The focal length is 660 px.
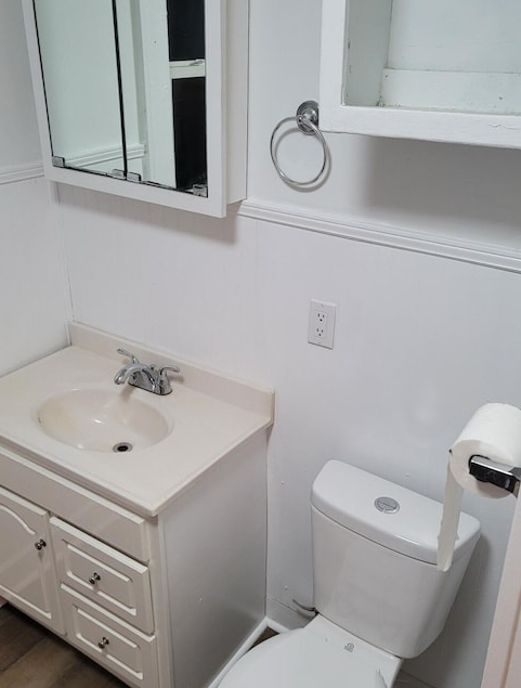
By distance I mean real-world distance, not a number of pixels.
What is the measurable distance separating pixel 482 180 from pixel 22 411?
1235mm

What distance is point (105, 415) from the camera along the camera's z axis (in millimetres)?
1833

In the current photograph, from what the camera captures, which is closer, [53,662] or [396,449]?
[396,449]

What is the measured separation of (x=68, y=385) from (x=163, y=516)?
59cm

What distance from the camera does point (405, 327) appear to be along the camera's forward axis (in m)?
1.41

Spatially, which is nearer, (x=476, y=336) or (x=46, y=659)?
(x=476, y=336)

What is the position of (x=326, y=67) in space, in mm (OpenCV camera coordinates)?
(107, -448, 1077)

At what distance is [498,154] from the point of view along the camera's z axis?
3.89 ft

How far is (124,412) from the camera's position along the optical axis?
1816 millimetres

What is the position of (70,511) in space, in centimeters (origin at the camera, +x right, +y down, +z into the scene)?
(-45, 40, 156)

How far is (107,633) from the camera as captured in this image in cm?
166

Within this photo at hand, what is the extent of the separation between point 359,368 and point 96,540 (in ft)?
2.41

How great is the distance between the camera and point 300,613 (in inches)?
75.5

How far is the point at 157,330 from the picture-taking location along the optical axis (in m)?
1.83

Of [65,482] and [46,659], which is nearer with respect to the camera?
[65,482]

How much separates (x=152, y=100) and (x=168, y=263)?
400 millimetres

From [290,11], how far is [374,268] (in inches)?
21.1

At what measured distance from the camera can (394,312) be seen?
55.5 inches

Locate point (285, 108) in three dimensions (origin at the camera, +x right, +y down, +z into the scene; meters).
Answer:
(0.05, -0.49, 1.39)

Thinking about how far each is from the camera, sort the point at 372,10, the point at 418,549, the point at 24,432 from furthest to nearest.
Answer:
the point at 24,432 → the point at 418,549 → the point at 372,10

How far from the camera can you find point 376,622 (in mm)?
1481

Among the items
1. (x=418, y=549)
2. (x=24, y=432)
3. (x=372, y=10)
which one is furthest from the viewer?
(x=24, y=432)

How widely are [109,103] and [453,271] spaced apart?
3.04ft
